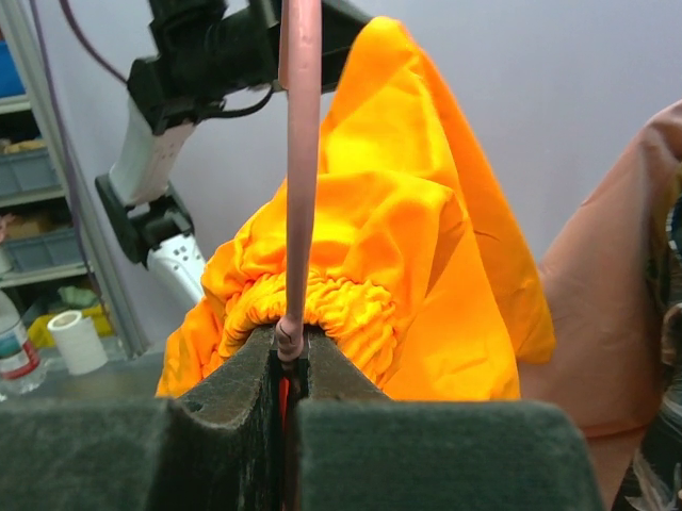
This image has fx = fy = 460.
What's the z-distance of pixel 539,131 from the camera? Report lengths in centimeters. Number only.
82.2
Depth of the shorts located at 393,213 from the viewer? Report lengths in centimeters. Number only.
17.2
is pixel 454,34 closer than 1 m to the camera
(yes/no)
Yes.
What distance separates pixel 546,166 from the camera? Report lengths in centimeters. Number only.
85.1
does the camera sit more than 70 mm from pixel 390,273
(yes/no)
Yes.
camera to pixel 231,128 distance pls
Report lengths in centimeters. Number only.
73.3
